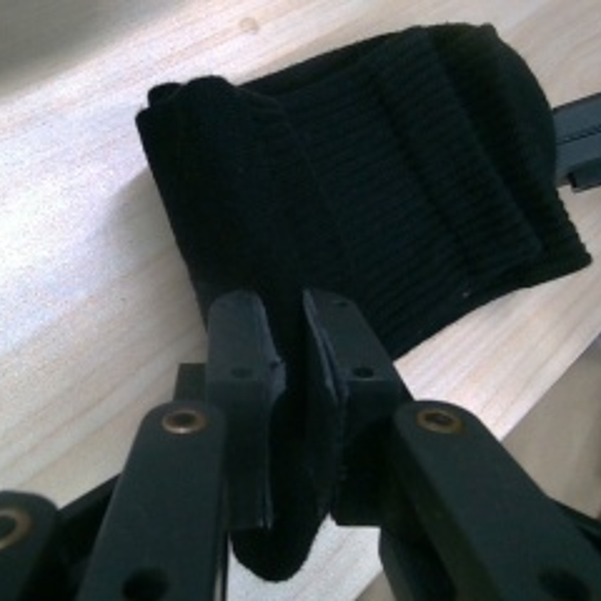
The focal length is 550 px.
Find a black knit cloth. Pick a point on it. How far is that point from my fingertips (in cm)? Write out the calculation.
Where the fingertips would meet: pixel (272, 336), depth ≈ 11.4 cm
Black knit cloth: pixel (351, 171), depth ≈ 14.1 cm
Forward = object depth − fingertip depth = 14.1 − 11.4 = 2.7 cm
Right of the fingertips ≈ 2.3 cm
Down from the fingertips ≈ -4.1 cm
Straight-line distance = √(forward² + right² + down²) = √(2.7² + 2.3² + (-4.1)²) = 5.4 cm
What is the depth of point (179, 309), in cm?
14.6
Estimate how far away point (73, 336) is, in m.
0.136
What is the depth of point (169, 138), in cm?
10.2
